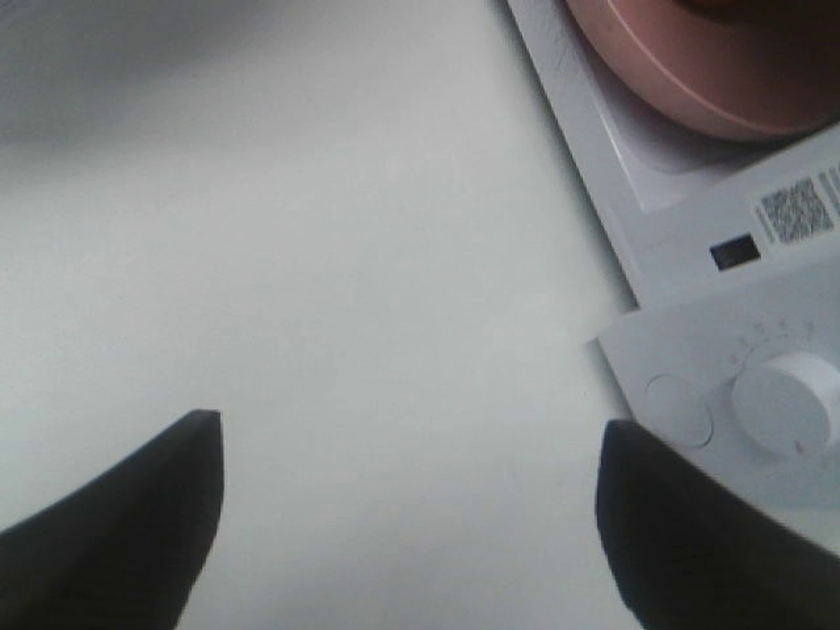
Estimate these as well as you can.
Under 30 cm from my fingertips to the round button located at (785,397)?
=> yes
